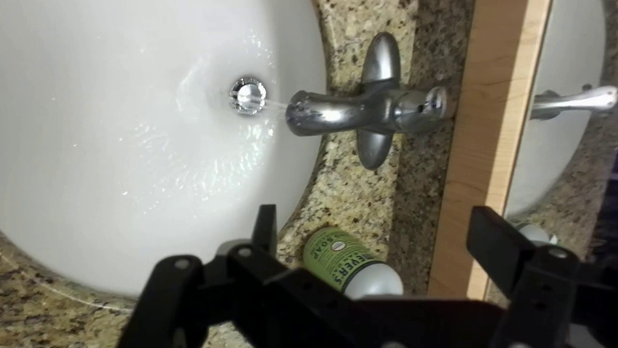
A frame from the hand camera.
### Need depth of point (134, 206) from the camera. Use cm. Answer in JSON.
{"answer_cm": 44.1}

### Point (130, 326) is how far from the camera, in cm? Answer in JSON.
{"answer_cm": 8.4}

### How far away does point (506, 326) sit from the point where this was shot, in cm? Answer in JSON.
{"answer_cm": 7.6}

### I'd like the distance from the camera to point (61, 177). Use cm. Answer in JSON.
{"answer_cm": 38.3}

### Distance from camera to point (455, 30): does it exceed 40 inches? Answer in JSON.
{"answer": false}

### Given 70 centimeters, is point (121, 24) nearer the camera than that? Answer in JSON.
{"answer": true}

